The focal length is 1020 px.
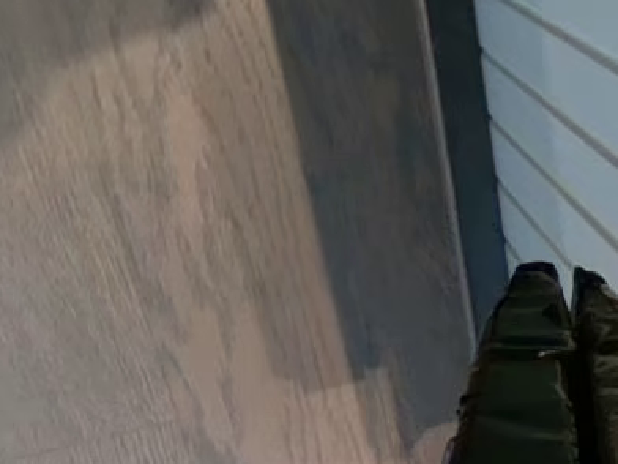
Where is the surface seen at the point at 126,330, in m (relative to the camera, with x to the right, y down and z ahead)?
(-0.105, 0.060, 0.625)

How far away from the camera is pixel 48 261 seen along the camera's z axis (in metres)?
0.605

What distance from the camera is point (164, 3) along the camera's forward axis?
1.847 feet

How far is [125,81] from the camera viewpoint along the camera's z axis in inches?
22.61

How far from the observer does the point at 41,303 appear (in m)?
0.614

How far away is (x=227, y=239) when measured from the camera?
0.612m

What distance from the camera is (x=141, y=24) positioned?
565 mm

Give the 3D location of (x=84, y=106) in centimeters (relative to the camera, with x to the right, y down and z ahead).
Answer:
(-11.5, -6.4, 57.7)

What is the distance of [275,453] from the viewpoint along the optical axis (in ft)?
2.196

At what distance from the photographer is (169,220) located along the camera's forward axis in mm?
604

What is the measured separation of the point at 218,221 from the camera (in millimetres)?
608

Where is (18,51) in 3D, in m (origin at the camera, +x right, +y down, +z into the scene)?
(-0.144, -0.089, 0.564)
